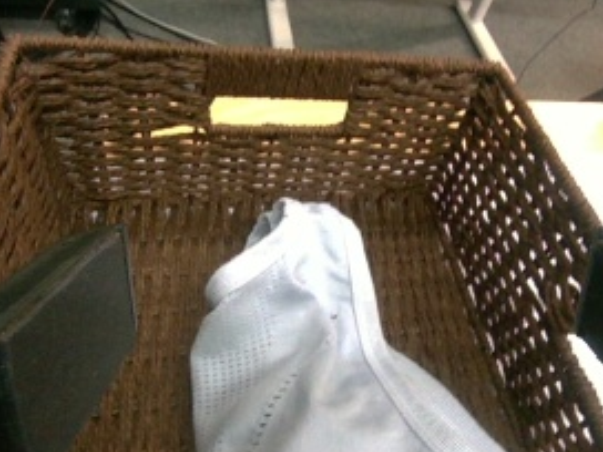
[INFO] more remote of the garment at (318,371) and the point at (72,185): the point at (72,185)
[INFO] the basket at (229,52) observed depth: 0.243 m
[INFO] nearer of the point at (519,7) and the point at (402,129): the point at (402,129)
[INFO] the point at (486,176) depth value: 0.289 m
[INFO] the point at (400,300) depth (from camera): 0.306 m
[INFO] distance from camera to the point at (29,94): 0.230 m
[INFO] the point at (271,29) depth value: 1.521 m
